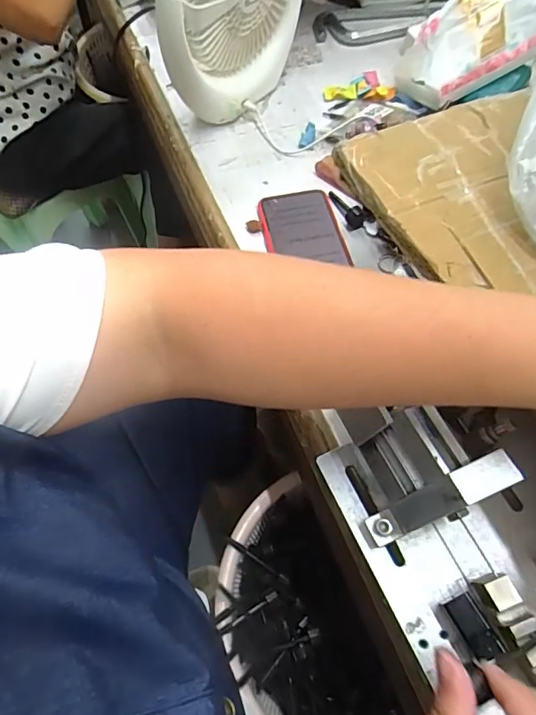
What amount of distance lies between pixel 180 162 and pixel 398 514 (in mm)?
467

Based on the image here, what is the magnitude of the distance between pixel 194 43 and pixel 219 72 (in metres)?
0.061

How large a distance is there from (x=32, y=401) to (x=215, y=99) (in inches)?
19.25

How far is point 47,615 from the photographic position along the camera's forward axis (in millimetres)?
167

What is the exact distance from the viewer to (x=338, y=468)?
357 mm

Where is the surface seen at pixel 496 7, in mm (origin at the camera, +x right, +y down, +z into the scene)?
(251, -387, 539)

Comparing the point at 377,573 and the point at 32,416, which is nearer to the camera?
the point at 32,416

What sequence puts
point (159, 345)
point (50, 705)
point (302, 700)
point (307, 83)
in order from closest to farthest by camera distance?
point (50, 705)
point (159, 345)
point (302, 700)
point (307, 83)

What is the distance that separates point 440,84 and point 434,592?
0.534 meters

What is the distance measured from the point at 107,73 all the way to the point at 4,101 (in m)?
0.365

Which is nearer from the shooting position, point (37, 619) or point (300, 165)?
point (37, 619)

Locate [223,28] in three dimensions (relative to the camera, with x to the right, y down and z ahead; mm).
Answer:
(-48, -344, 488)

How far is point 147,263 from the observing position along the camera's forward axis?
9.68 inches

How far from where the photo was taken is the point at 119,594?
0.642 feet

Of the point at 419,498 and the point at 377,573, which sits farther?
the point at 377,573

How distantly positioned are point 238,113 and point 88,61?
0.573 meters

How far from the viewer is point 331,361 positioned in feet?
0.771

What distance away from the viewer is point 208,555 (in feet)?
2.546

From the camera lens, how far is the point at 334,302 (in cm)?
23.0

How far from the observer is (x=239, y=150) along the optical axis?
557 mm

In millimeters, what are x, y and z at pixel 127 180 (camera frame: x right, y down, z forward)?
(-291, -362, 932)

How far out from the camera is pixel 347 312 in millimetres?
229

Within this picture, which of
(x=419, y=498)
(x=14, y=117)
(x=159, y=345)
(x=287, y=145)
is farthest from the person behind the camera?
(x=14, y=117)
